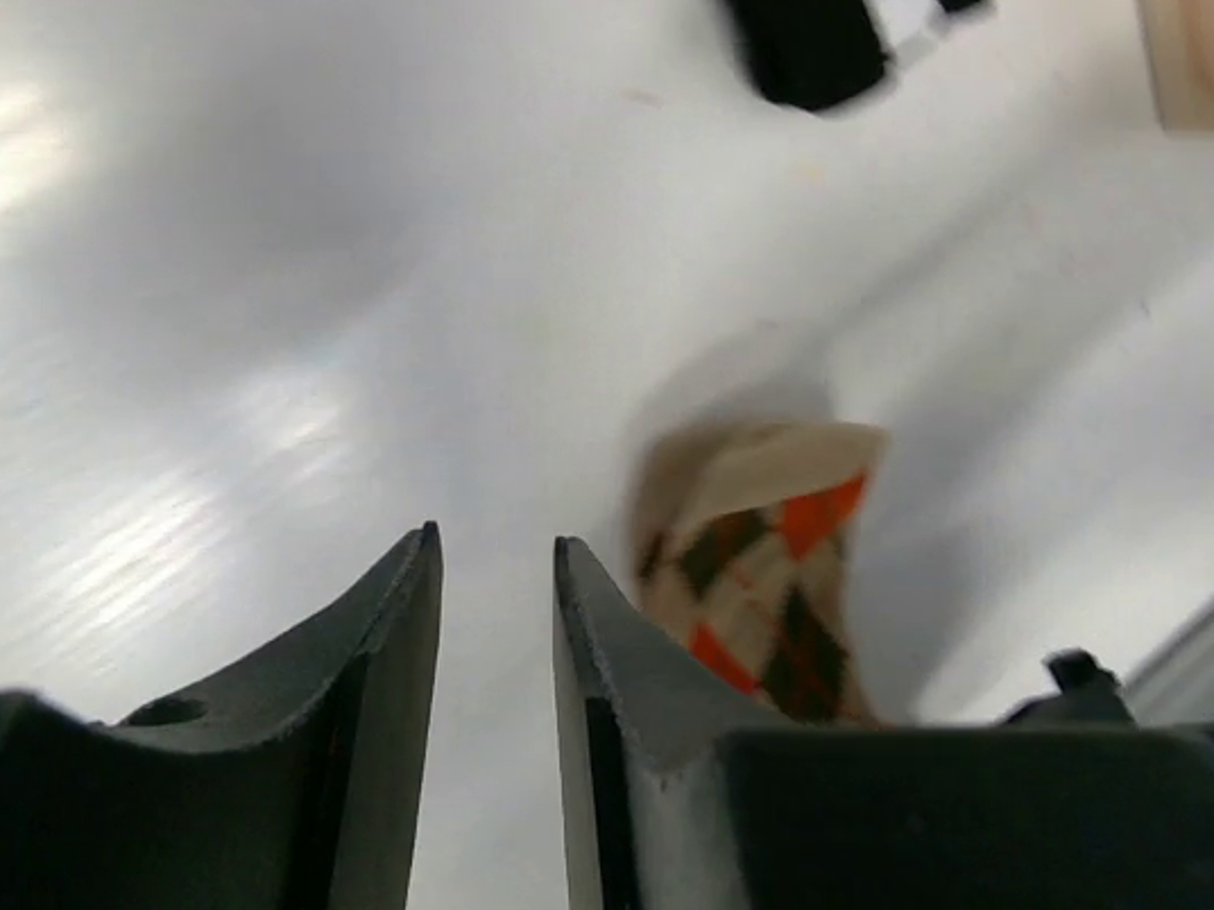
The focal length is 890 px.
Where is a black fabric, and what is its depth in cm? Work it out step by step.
Position in the image: (814, 55)
Edge pixels: (743, 53), (866, 7)
Span in the image = √((866 − 743)² + (53 − 7)²) = 131 px
Real span ≈ 3.2 cm
Distance from the camera = focal length × real span ÷ span in the image = 890 × 3.2 ÷ 131 = 21.7 cm
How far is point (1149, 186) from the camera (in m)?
0.301
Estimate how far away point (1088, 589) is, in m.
0.372
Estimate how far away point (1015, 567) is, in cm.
34.6
